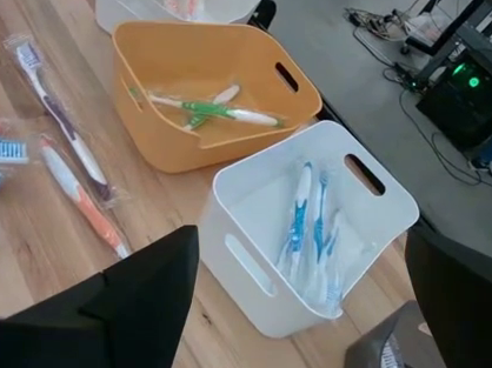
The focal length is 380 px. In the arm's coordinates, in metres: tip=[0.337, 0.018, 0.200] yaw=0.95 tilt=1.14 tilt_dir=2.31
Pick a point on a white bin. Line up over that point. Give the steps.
White bin: pixel (247, 211)
Where the gripper would land: below the image
Offset right in the image ≈ 0.062 m
Offset up in the image ≈ 0.173 m
Image right, in the arm's axes = (cos(yaw), sin(yaw)) = (cos(0.95), sin(0.95)) = (0.582, 0.813)
Image up, in the arm's axes = (-sin(yaw), cos(yaw)) = (-0.813, 0.582)
Move = offset right * image right + offset up * image up = 0.062 * (0.582, 0.813) + 0.173 * (-0.813, 0.582) = (-0.105, 0.151) m
Goal = tip + move = (0.337, 0.018) + (-0.105, 0.151) = (0.232, 0.169) m
Length of the move = sqrt((-0.105)^2 + 0.151^2) = 0.184 m
Lined up to begin with (within 0.02 m)? 0.184 >= 0.02, so no
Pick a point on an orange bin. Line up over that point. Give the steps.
Orange bin: pixel (181, 59)
Where the gripper would land: below the image
Offset right in the image ≈ -0.041 m
Offset up in the image ≈ 0.327 m
Image right, in the arm's axes = (cos(yaw), sin(yaw)) = (cos(0.95), sin(0.95)) = (0.582, 0.813)
Image up, in the arm's axes = (-sin(yaw), cos(yaw)) = (-0.813, 0.582)
Move = offset right * image right + offset up * image up = -0.041 * (0.582, 0.813) + 0.327 * (-0.813, 0.582) = (-0.290, 0.157) m
Goal = tip + move = (0.337, 0.018) + (-0.290, 0.157) = (0.047, 0.175) m
Length of the move = sqrt((-0.290)^2 + 0.157^2) = 0.330 m
Lined up to begin with (within 0.02 m)? 0.330 >= 0.02, so no
